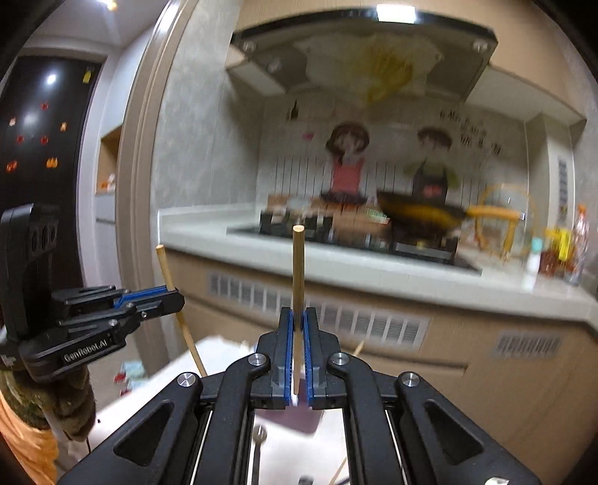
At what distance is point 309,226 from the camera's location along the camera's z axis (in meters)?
0.761

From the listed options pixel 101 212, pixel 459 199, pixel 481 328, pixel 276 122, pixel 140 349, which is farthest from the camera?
pixel 101 212

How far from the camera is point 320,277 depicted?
47.0 cm

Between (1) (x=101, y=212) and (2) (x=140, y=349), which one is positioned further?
(1) (x=101, y=212)

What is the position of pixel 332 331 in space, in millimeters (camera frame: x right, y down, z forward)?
(80, 182, 511)

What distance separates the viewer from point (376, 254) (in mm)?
493

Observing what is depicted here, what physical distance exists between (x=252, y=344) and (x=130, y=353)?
3.544ft

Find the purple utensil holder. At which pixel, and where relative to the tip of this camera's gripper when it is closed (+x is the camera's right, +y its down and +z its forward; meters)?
(289, 419), offset (-0.017, 0.283, 0.229)

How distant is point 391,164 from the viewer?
0.883m

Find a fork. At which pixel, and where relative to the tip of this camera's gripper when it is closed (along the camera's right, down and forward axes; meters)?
(258, 436), offset (-0.078, 0.322, 0.210)

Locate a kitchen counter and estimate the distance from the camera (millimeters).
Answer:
(373, 269), 425 millimeters

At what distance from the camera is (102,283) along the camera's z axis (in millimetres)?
1388

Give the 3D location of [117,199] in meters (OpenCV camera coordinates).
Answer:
(-0.596, -0.178, 0.575)

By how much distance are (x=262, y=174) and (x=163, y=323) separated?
0.837m

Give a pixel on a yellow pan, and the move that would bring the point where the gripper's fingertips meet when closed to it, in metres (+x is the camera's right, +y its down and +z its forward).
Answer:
(422, 215), offset (0.331, -0.139, 0.415)

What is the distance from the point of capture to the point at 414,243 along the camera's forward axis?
621 mm

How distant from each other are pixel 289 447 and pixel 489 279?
52.9 cm

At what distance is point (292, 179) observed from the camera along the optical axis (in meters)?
1.070

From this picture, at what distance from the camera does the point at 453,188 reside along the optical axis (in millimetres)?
795

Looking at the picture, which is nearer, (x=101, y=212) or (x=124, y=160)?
(x=124, y=160)

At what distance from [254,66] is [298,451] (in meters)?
1.229
